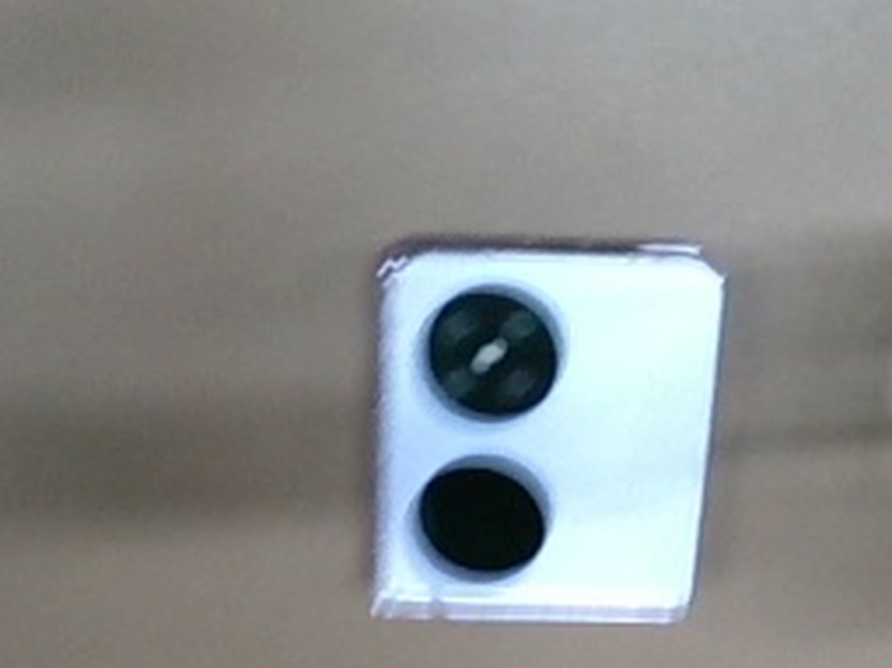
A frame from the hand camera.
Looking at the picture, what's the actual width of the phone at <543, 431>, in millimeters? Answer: Approximately 79 millimeters.
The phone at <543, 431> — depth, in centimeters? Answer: 31.7 centimeters or so.
